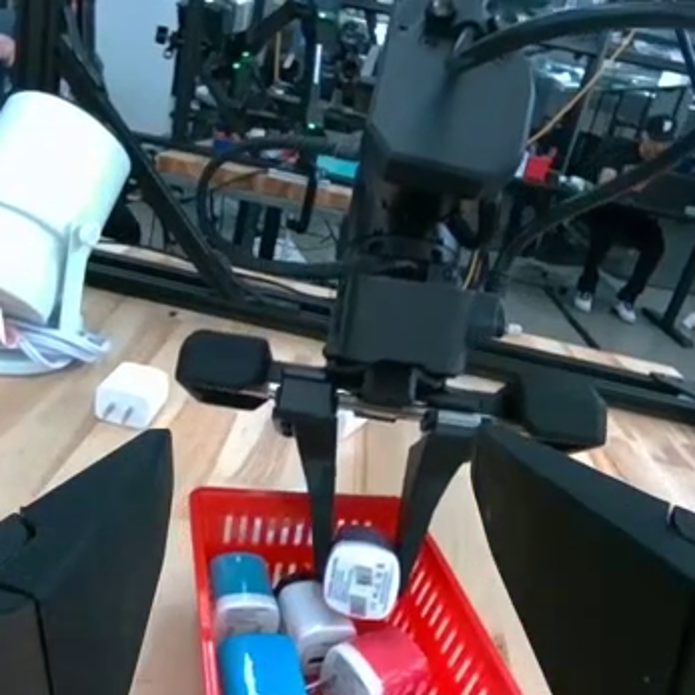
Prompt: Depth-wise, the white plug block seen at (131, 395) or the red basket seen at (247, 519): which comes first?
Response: the red basket

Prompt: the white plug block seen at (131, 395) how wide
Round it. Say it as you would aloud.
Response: five centimetres

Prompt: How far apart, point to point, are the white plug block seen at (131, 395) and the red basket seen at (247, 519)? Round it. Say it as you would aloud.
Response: sixteen centimetres

